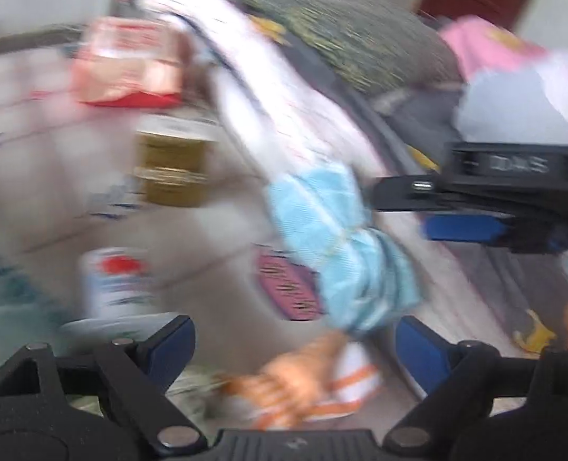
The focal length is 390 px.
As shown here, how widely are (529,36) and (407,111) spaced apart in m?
2.076

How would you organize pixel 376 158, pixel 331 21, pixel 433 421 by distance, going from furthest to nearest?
pixel 331 21
pixel 376 158
pixel 433 421

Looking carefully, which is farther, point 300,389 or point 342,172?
point 342,172

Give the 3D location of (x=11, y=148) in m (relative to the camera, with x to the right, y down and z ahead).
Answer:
(-0.257, -0.077, 0.303)

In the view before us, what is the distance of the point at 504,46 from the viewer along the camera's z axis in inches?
21.97

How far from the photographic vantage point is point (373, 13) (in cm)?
59.1

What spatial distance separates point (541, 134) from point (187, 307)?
397 millimetres

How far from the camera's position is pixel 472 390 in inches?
2.88

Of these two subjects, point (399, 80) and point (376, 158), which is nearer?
point (376, 158)

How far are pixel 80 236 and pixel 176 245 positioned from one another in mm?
75

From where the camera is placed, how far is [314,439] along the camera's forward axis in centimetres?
6.0

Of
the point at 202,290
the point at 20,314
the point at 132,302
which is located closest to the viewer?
the point at 20,314

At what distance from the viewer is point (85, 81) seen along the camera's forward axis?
0.345m

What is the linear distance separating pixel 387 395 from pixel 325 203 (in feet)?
0.489

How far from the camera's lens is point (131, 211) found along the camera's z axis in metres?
0.303

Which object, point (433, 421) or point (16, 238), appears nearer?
point (433, 421)

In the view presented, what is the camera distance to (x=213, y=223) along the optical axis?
1.055 ft

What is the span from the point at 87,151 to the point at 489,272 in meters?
0.377

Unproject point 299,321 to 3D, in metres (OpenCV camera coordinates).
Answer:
(0.011, 0.065, 0.280)

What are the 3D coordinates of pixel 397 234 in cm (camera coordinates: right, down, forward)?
(9.0, 0.3, 30.7)

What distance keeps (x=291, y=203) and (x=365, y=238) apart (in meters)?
0.076

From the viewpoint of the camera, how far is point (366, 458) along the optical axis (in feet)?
0.180

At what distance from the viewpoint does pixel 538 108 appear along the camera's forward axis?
36.1 cm
